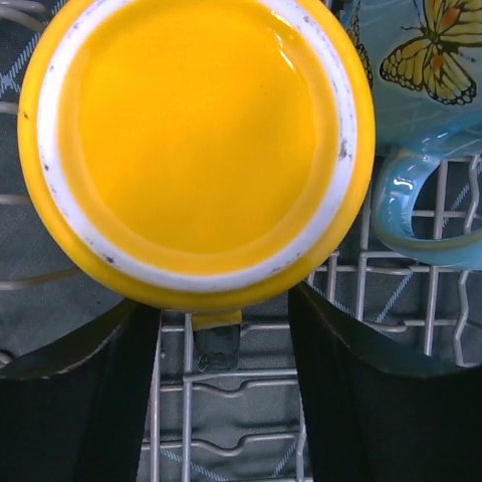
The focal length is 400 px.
<question>what move in the camera's directions, left/right, up/down and forward/back, gets the dish rack located at (365, 278) to where the cup located at (197, 133) is?
A: left by 7.4 cm; down by 4.4 cm; back by 9.9 cm B: right by 7.4 cm; up by 4.4 cm; back by 9.9 cm C: right by 7.4 cm; down by 4.4 cm; back by 9.9 cm D: left by 7.4 cm; up by 4.4 cm; back by 9.9 cm</question>
<answer>D</answer>
<question>How does the dish rack located at (365, 278) compare with the light blue mug in distance from the camera? Pick farther or closer.
A: closer B: farther</question>
<answer>B</answer>
<question>Which sideways direction should the gripper take to stay clear of the light blue mug?
A: right B: left</question>
<answer>B</answer>
<question>Is the light blue mug located up or down from the dish rack located at (365, 278), as seen in the picture?
A: up B: down</question>
<answer>A</answer>
